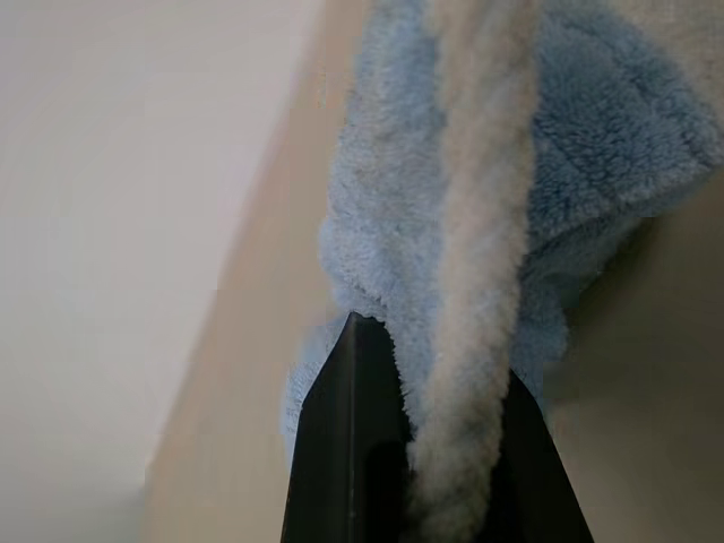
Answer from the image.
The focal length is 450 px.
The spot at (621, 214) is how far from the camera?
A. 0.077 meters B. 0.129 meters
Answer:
A.
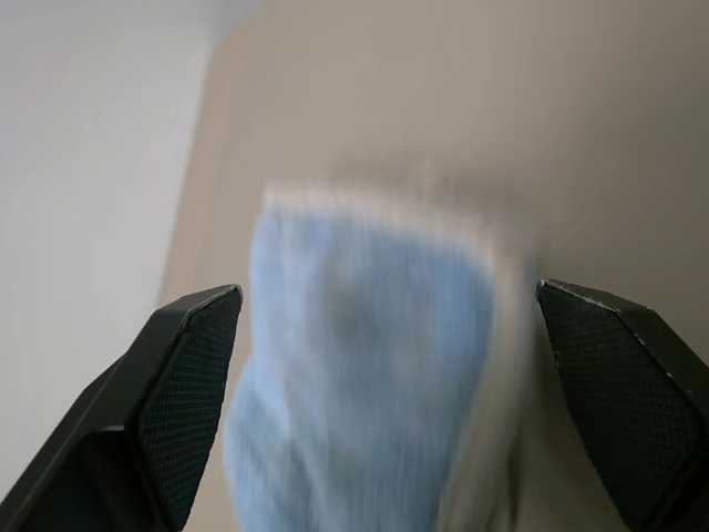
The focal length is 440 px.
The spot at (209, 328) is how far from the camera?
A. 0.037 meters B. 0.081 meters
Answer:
B.
